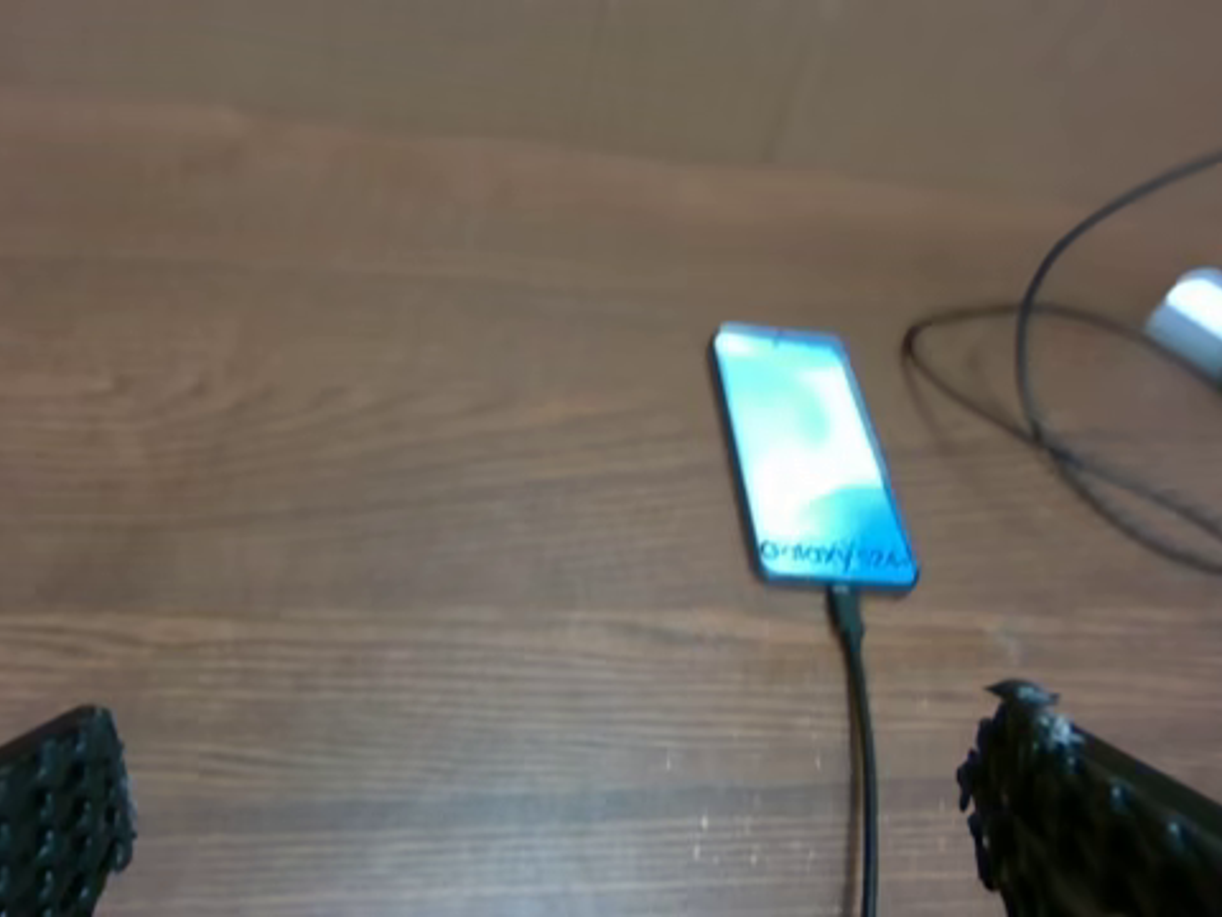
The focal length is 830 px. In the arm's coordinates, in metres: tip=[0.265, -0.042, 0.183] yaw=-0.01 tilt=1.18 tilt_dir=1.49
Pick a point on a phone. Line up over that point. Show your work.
Phone: at (815, 492)
Where the gripper would land: below the picture
Offset right in the picture ≈ 0.171 m
Offset up in the picture ≈ 0.208 m
Picture right, in the arm's axes = (cos(yaw), sin(yaw)) = (cos(-0.01), sin(-0.01)) = (1.000, -0.010)
Picture up, in the arm's axes = (-sin(yaw), cos(yaw)) = (0.010, 1.000)
Move = offset right * picture right + offset up * picture up = 0.171 * (1.000, -0.010) + 0.208 * (0.010, 1.000) = (0.173, 0.206) m
New position = tip + move = (0.265, -0.042) + (0.173, 0.206) = (0.438, 0.164) m
Length of the move = sqrt(0.173^2 + 0.206^2) = 0.269 m
Lined up before the move (within 0.02 m)? 0.269 >= 0.02, so no
